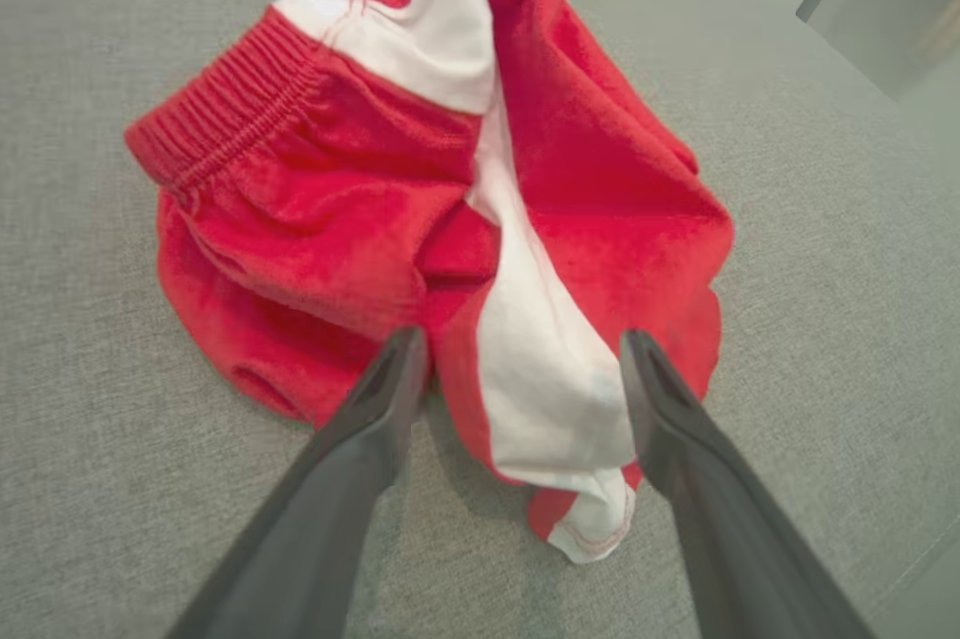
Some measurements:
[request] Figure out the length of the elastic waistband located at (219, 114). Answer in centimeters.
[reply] 5.0 cm
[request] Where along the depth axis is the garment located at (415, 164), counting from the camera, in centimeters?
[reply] 12.9 cm
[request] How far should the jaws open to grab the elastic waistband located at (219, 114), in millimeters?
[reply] 19 mm
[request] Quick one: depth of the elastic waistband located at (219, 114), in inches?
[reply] 4.3 in
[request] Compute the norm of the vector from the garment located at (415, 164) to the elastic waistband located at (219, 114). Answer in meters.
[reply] 0.046 m
